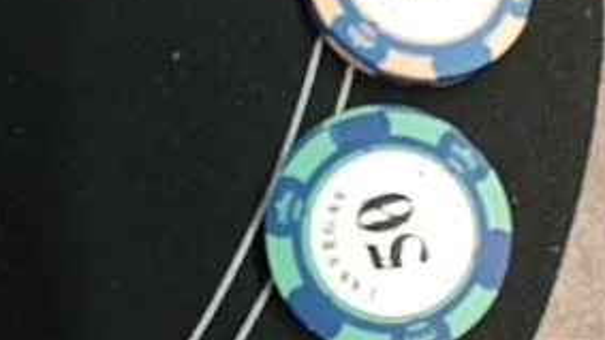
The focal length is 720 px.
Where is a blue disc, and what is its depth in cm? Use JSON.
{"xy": [390, 210], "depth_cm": 11.3}
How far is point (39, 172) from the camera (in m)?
0.126
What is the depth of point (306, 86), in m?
0.124
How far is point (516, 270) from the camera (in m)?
0.117
